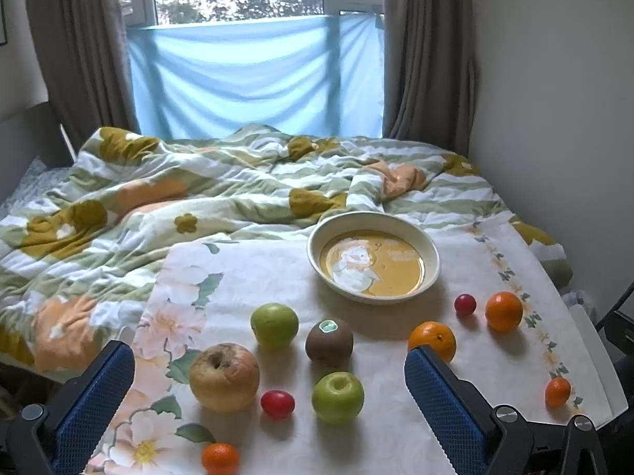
Prompt: what depth is the cream bowl at
In cm, please. Digits only.
Response: 52.2

Prompt: To grasp the kiwi, what opening width is needed (cm)? Digits only.
Response: 5.2

Prompt: How far off is the red tomato near (277, 402) from whoever took this picture (cm)? Digits only.
Response: 29.3

